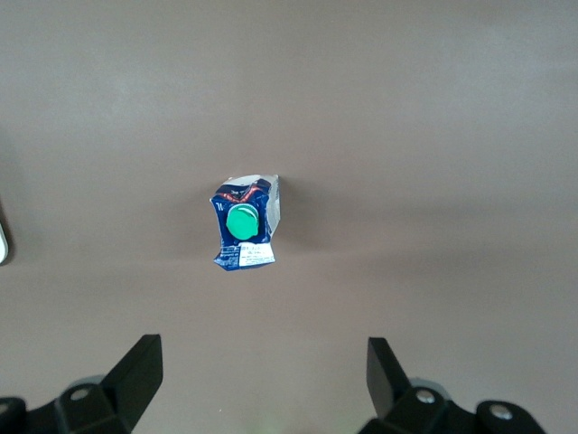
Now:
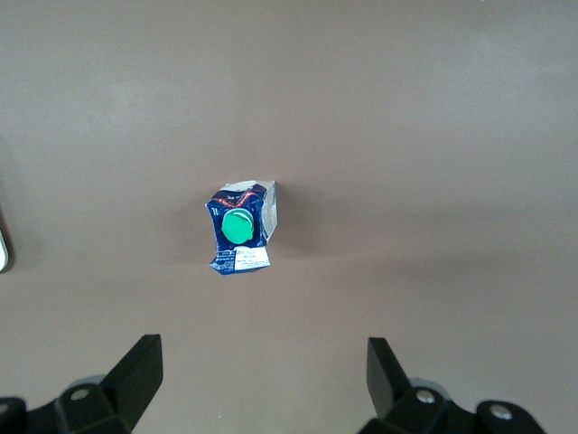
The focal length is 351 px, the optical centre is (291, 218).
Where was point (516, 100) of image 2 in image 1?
[524, 96]
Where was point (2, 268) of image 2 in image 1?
[2, 260]
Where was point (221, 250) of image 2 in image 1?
[226, 245]
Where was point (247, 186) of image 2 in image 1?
[252, 181]
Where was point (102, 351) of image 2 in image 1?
[103, 344]
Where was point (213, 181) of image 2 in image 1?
[217, 175]
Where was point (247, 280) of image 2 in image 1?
[251, 276]
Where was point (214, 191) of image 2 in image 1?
[218, 185]
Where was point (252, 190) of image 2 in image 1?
[257, 185]
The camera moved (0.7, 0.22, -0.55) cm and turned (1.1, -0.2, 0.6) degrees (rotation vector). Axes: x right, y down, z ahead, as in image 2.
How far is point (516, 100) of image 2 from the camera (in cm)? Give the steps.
Match in image 1: (524, 96)
Lens distortion: small
Without the rotation = (524, 96) rotated by (-1.1, 0.2, -0.6) degrees = (523, 101)
Parallax in x = 523 - 516 = 7 px, too small to triangulate
Depth ≈ 50.6 cm
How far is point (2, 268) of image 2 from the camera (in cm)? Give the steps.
Match in image 1: (2, 260)
Lens distortion: small
Without the rotation = (2, 260) rotated by (-1.1, 0.2, -0.6) degrees = (4, 270)
Parallax in x = 4 - 2 = 2 px, too small to triangulate
Depth ≈ 54.9 cm
